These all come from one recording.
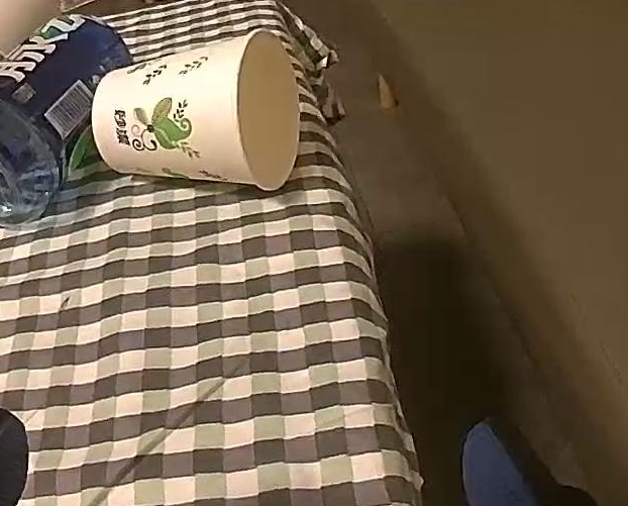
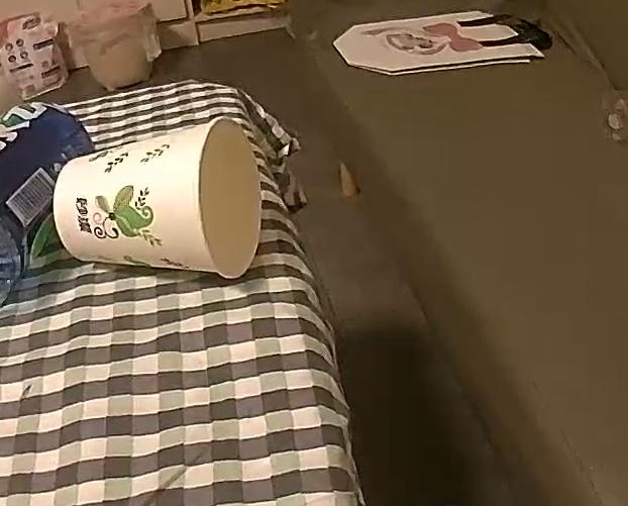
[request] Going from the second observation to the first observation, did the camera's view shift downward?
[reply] Yes.
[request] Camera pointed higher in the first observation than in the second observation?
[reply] No.
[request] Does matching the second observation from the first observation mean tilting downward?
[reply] No.
